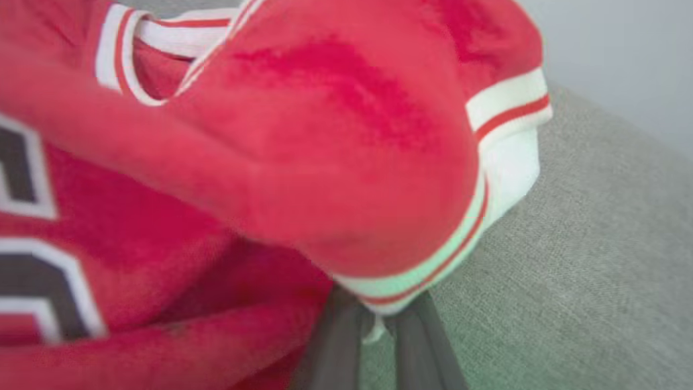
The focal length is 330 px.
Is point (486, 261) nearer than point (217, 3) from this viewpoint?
Yes

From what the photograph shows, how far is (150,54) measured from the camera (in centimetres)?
17.6

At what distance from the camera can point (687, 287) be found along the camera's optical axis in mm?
116

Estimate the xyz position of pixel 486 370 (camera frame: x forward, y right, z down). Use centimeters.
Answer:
(10.7, 4.8, 6.0)

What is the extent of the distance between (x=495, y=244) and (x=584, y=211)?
0.152ft

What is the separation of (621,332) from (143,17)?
26.6 cm

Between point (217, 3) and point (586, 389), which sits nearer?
point (586, 389)

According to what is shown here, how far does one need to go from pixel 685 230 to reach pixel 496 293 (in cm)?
9.6

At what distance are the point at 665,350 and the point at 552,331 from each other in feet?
0.138

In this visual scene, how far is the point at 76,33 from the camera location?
0.176 m

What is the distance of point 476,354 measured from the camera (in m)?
0.109

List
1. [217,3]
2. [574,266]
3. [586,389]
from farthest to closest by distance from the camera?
1. [217,3]
2. [574,266]
3. [586,389]

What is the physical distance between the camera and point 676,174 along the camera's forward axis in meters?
0.146

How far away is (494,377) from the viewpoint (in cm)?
10.5

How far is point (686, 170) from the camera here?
148 millimetres

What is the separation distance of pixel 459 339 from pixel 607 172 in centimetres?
11.2

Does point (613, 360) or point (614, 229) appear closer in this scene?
point (613, 360)

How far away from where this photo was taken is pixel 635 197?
139mm

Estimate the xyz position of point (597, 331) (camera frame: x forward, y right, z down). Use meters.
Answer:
(0.110, 0.092, 0.050)

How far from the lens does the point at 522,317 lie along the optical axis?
0.376 ft

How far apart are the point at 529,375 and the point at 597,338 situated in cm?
3.0

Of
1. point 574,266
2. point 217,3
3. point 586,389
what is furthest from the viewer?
point 217,3

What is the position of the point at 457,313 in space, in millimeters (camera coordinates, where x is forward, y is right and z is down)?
(117, 41, 44)
